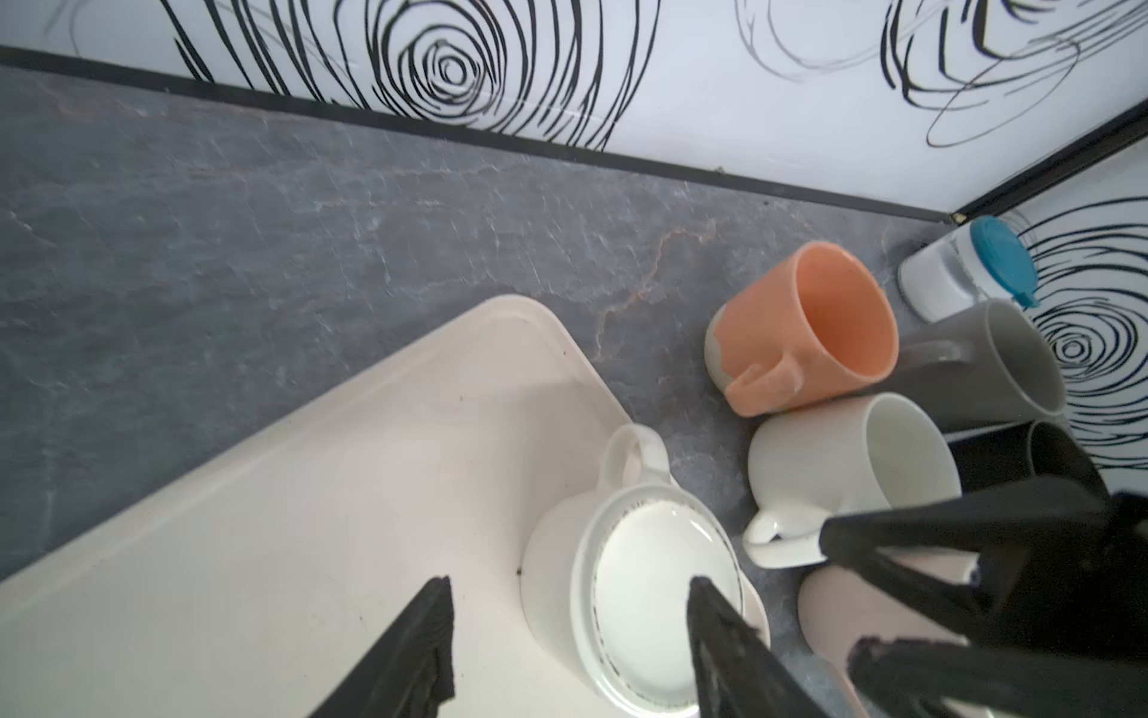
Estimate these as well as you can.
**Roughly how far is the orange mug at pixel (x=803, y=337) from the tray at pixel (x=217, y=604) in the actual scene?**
The distance is about 12.3 inches.

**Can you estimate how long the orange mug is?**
About 5.1 inches.

